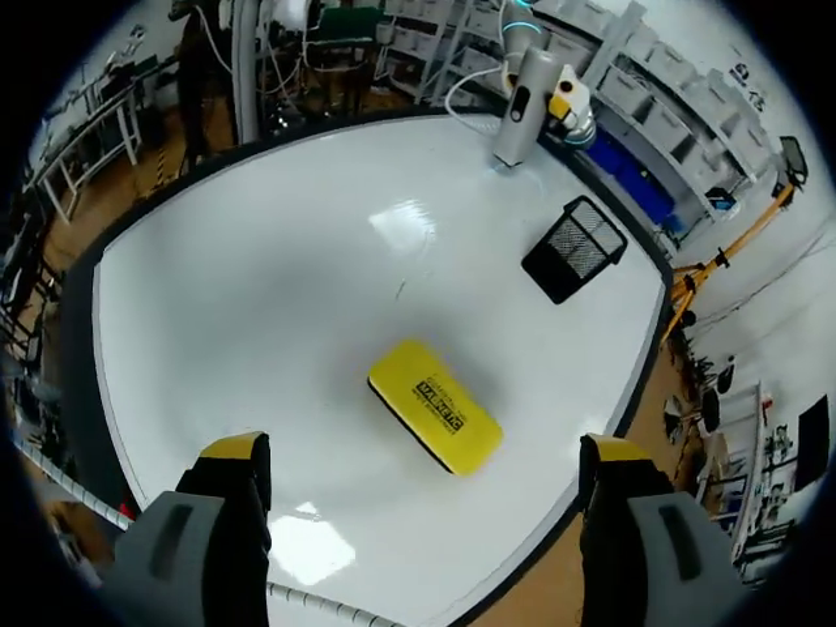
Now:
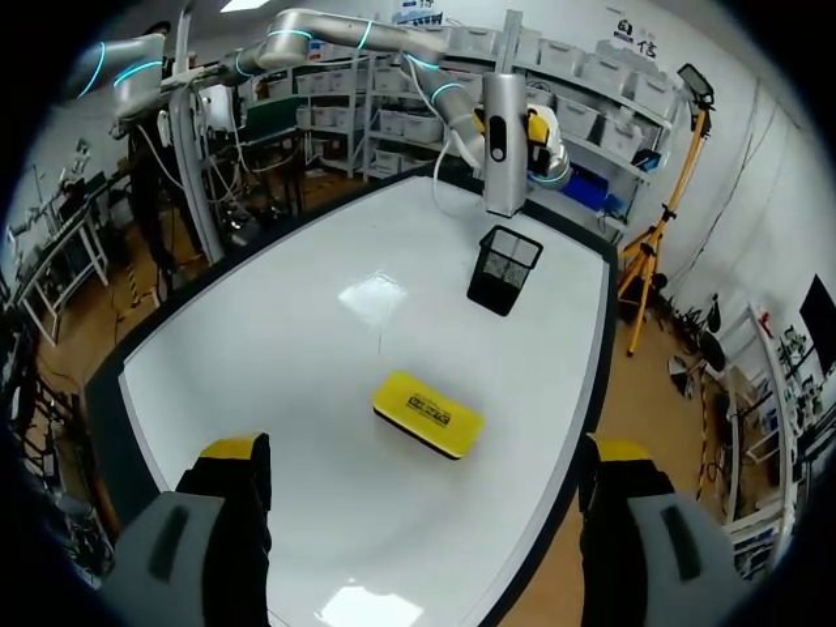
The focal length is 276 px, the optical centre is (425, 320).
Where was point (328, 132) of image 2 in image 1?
[406, 54]
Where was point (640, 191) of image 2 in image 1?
[702, 225]
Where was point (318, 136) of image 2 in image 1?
[394, 55]
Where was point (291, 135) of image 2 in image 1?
[366, 44]
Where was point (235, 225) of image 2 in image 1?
[282, 122]
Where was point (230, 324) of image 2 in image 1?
[225, 220]
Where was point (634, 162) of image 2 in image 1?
[708, 195]
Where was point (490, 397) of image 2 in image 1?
[515, 402]
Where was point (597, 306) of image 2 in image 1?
[647, 329]
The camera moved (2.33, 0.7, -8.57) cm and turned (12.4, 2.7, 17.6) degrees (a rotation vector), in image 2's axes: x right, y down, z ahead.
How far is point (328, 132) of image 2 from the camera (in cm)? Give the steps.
Same point in image 1: (406, 54)
Lens distortion: too large to triangulate
Estimated depth ≈ 233.5 cm
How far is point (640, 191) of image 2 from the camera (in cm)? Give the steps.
Same point in image 1: (702, 225)
Lens distortion: too large to triangulate
Estimated depth ≈ 144.2 cm
